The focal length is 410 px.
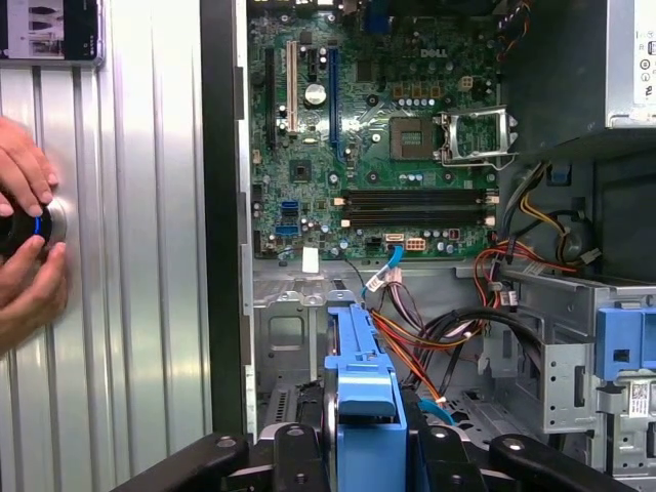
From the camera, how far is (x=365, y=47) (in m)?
0.40

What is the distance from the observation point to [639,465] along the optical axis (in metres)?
0.28

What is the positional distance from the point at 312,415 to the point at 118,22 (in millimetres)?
445

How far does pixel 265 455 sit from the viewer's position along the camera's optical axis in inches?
4.15

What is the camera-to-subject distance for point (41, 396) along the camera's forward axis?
1.381ft

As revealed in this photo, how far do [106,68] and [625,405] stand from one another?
1.740ft

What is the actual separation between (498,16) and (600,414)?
0.36 m

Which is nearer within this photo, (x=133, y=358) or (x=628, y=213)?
(x=628, y=213)

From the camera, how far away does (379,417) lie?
122 mm

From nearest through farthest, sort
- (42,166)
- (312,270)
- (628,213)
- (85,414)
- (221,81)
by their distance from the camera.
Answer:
(221,81) < (312,270) < (628,213) < (42,166) < (85,414)

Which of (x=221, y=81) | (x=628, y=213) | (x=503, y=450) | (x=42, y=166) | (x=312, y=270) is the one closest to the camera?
(x=503, y=450)

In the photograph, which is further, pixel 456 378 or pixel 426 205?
pixel 456 378

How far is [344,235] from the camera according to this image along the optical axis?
0.40 metres

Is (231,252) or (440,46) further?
(440,46)

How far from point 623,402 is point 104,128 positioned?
0.50 metres

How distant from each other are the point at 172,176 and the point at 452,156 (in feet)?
0.93

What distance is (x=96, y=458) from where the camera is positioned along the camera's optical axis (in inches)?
16.78

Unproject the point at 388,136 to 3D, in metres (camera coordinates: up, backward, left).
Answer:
(0.113, -0.401, -0.061)

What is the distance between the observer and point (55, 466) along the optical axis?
1.394ft

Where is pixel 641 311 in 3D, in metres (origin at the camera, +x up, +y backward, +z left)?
(-0.039, -0.259, -0.202)

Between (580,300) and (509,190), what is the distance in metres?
0.17

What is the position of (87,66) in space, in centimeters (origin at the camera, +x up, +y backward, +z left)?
(18.5, -40.1, 24.0)

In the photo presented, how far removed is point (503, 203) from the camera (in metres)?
0.41
